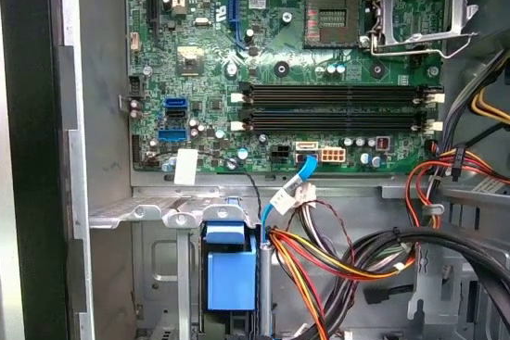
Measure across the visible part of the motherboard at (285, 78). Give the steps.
Physical span ≈ 24.5 cm
Endpoints: (129, 78), (439, 78)
Apparent span = 439 - 129 = 310 px
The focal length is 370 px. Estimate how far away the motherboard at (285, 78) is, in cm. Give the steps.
Depth = focal length · physical span / apparent span = 370 · 24.5 / 310 = 29.2 cm
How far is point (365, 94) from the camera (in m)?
0.286
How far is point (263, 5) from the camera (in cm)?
28.3
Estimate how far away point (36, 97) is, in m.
0.139
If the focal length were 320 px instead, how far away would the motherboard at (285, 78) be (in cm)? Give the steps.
Depth = focal length · physical span / apparent span = 320 · 24.5 / 310 = 25.3 cm
